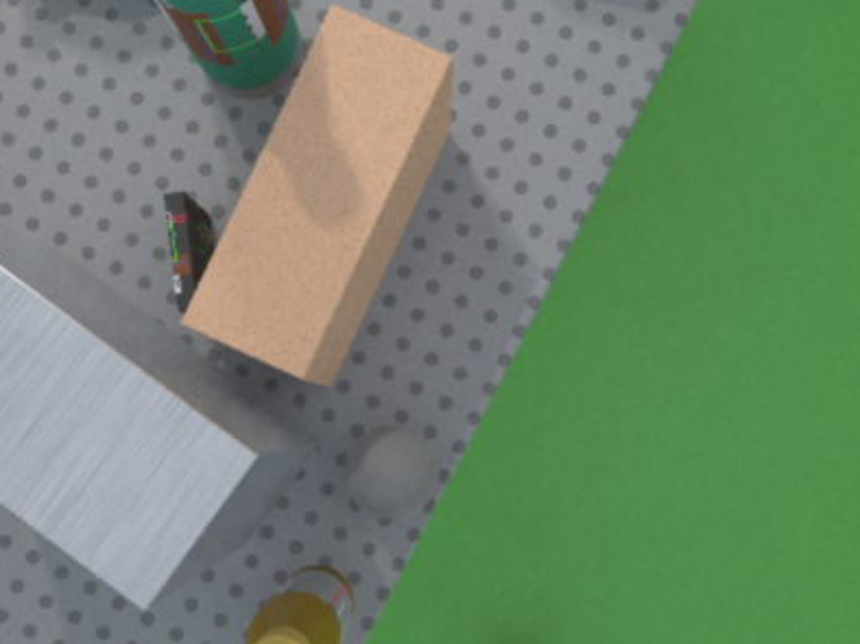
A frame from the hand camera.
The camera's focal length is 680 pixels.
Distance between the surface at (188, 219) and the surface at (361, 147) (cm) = 12
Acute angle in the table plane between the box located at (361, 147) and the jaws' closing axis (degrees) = 67
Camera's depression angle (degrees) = 82
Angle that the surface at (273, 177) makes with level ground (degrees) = 0
